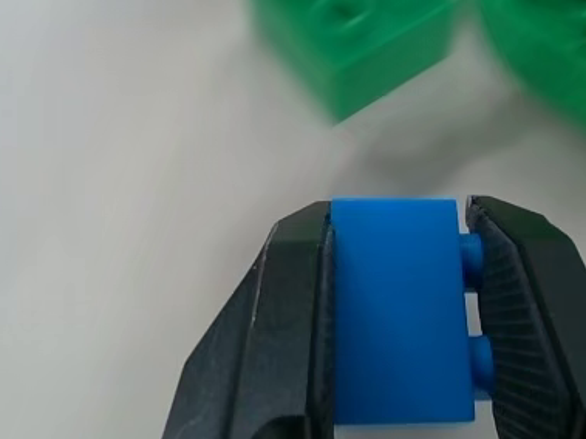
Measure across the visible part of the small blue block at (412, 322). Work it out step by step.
Actual size ≈ 3.2 cm
Opposite edges: (410, 199), (414, 424)
Size in pixels = sqrt((414 - 410)^2 + (424 - 199)^2) = 225 px
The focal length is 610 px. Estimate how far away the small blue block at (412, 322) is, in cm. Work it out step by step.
Distance = focal length * actual size / size in pixels = 610 * 3.2 / 225 = 8.7 cm
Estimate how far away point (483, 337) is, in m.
0.09
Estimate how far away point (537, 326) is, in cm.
6.7
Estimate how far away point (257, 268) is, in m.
0.07
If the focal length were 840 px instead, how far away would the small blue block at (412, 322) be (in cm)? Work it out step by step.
Distance = focal length * actual size / size in pixels = 840 * 3.2 / 225 = 11.9 cm
